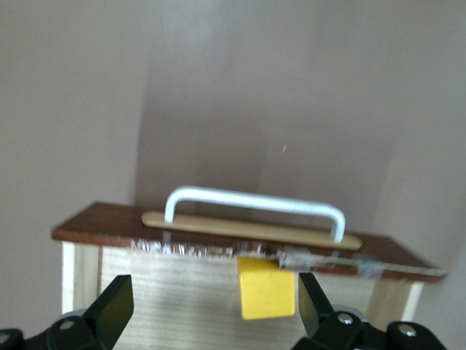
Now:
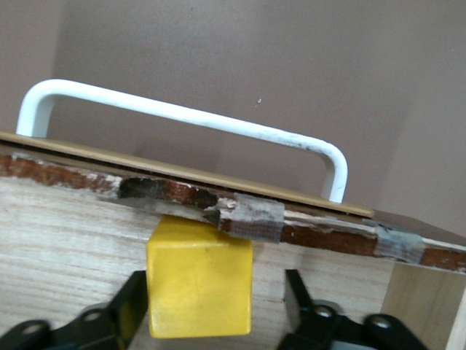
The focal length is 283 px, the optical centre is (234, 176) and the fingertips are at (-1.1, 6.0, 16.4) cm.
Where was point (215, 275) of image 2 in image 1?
[274, 288]
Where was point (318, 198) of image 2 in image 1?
[327, 239]
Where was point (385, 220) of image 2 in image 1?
[367, 250]
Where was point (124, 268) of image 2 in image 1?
[220, 282]
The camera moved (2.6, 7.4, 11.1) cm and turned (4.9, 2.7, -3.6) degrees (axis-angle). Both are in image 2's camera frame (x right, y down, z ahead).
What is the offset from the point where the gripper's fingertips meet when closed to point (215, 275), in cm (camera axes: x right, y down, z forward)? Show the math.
Same point in image 1: (274, 288)
Lens distortion: small
Corrected for the turn = (274, 288) rotated by (-4.9, -2.7, 3.6) degrees = (254, 318)
Parallax in y = 318 - 275 = 43 px
Pixels from centre = 318 - 176 = 142 px
Depth = (focal length * move down - pixels from centre * move ahead) / parallax = (283 * 7.4 - 142 * 11.1) / 43 = (2094.2 - 1576.2) / 43 = 518 / 43 = 12.0 cm
Right of the camera = (x - centre x) * depth / focal length = (215 - 234) * 12.0 / 283 = -0.8 cm
Down from the camera = (y - centre y) * depth / focal length = (275 - 176) * 12.0 / 283 = 4.2 cm
Offset = (right, down, depth) - fingertips = (-0.8, 4.2, 12.0) - (-1.1, 6.0, 16.4) = (0.3, -1.8, -4.4) cm
If I closed now, would that point be between the fingertips? no
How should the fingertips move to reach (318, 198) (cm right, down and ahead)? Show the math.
Same point in image 1: (327, 239)
Lens distortion: small
Corrected for the turn = (327, 239) rotated by (-4.9, -2.7, 3.6) degrees = (310, 269)
Parallax in y = 269 - 198 = 71 px
Pixels from centre = 269 - 176 = 93 px
Depth = (focal length * move down - pixels from centre * move ahead) / parallax = (283 * 7.4 - 93 * 11.1) / 71 = (2094.2 - 1032.3) / 71 = 1061.9 / 71 = 15.0 cm
Right of the camera = (x - centre x) * depth / focal length = (318 - 234) * 15.0 / 283 = 4.5 cm
Down from the camera = (y - centre y) * depth / focal length = (198 - 176) * 15.0 / 283 = 1.2 cm
Offset = (right, down, depth) - fingertips = (4.5, 1.2, 15.0) - (-1.1, 6.0, 16.4) = (5.6, -4.8, -1.4) cm
If I closed now, would that point be between the fingertips? no
